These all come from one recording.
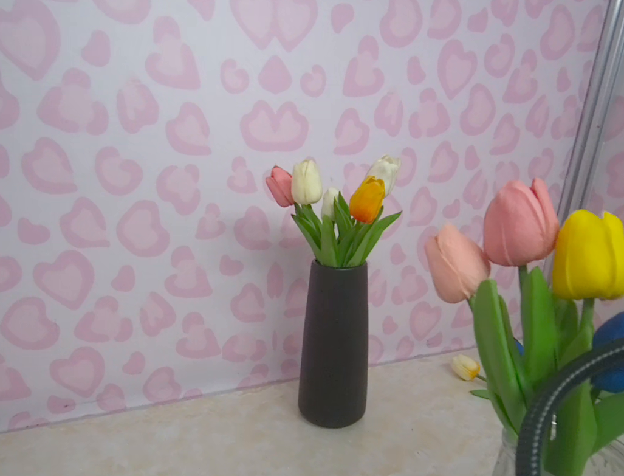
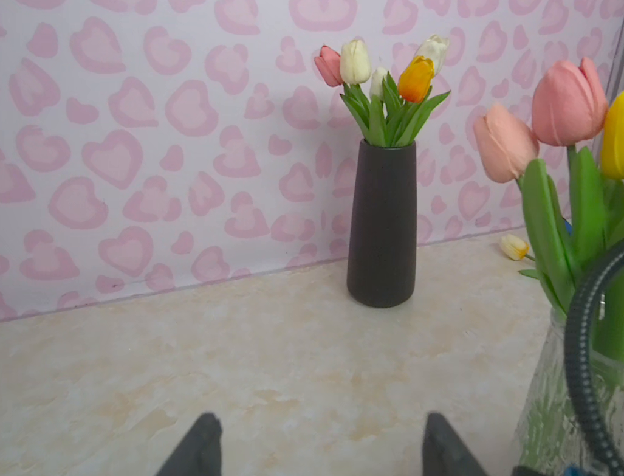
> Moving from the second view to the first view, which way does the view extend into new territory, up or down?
up
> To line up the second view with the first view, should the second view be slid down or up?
down
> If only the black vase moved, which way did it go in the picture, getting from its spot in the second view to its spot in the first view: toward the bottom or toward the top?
toward the bottom
